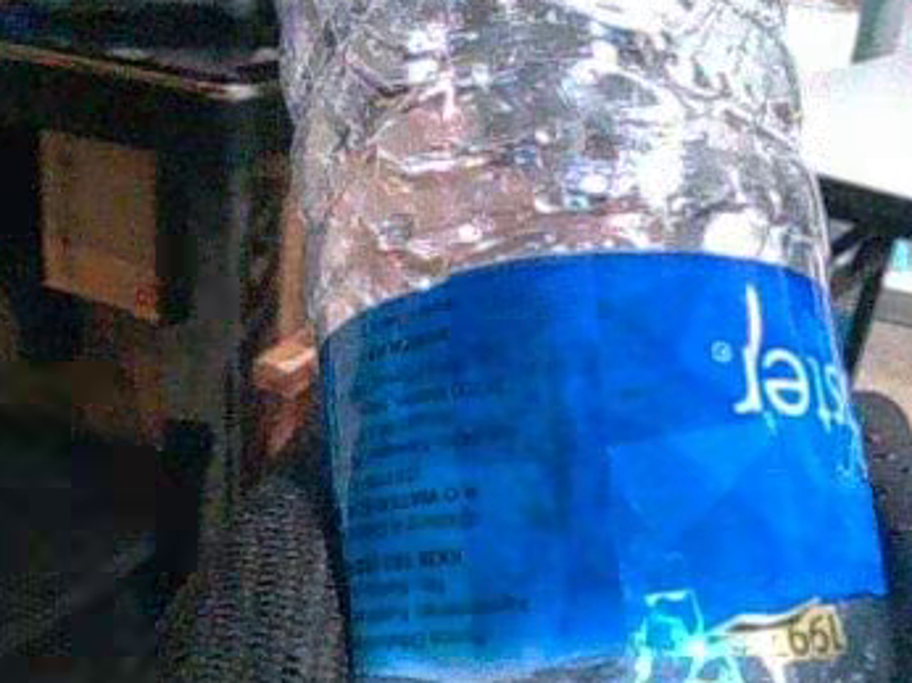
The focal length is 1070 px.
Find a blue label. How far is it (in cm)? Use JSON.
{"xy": [594, 452], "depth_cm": 6.8}
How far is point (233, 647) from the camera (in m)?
0.067
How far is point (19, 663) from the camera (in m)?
0.842
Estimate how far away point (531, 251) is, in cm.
7.4
